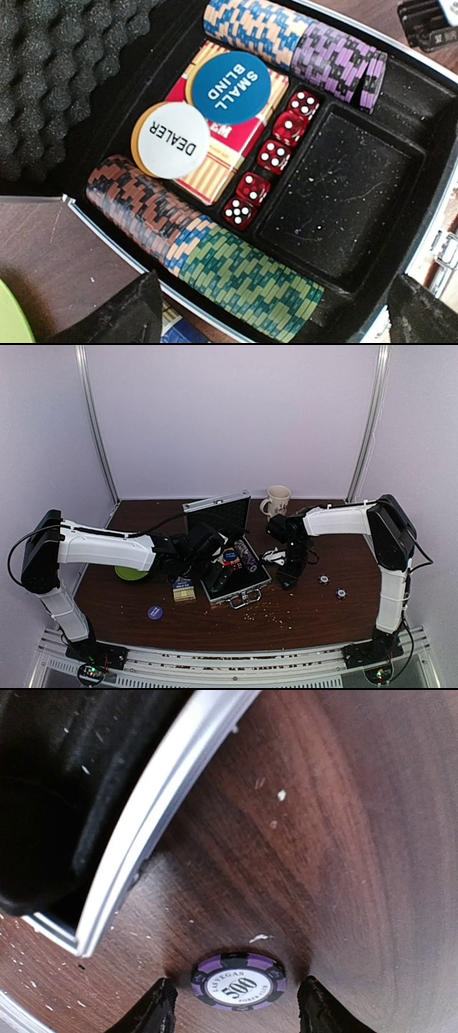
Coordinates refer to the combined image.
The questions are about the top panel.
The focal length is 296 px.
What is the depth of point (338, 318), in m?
0.15
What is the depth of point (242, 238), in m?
0.16
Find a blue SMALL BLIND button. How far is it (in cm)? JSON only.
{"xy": [229, 88], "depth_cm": 17.4}
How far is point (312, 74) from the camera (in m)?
0.17
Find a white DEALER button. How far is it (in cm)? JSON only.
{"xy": [169, 139], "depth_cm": 16.9}
